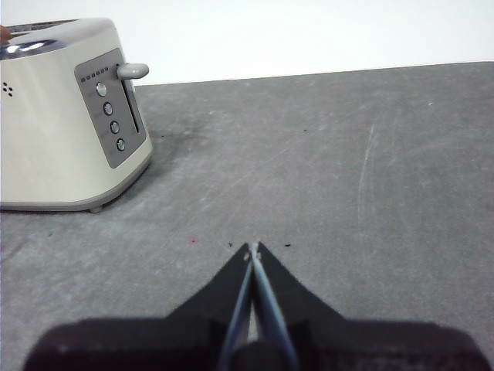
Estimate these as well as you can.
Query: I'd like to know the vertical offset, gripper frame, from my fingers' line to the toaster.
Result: up: 1.3 centimetres
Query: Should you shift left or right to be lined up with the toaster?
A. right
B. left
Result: B.
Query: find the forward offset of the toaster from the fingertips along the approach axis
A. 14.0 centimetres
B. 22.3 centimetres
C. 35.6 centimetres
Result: B.
